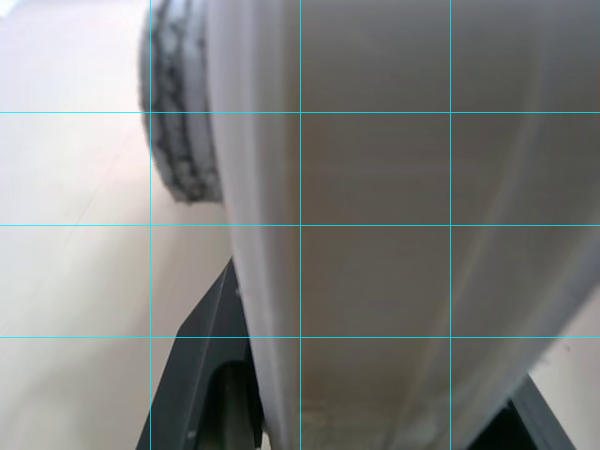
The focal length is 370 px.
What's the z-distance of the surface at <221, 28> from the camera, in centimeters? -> That's 4.9 centimetres.
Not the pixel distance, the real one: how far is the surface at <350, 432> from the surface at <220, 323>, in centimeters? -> About 2.9 centimetres.
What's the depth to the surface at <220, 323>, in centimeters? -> Looks like 6.5 centimetres.
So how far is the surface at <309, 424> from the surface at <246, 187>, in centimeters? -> Around 4.2 centimetres, point to point.
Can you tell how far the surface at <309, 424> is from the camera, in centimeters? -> 6.3 centimetres from the camera.
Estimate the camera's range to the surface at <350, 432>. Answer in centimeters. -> I'd say 6.4 centimetres.
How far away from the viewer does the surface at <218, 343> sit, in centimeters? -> Looks like 6.2 centimetres.
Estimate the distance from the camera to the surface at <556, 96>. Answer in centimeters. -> It's 4.9 centimetres away.
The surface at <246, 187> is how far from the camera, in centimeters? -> That's 5.8 centimetres.
